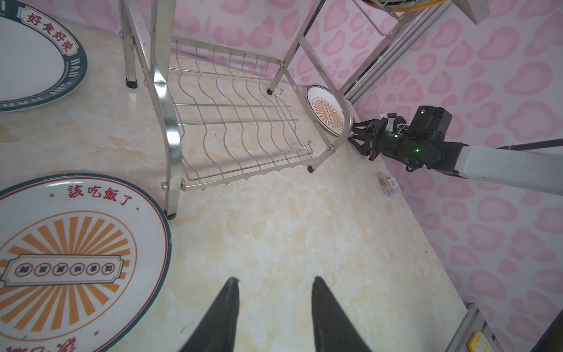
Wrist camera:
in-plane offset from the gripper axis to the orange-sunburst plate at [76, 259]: left by 20.6 cm; down by 7.8 cm
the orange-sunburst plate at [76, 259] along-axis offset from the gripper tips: 8.9 cm
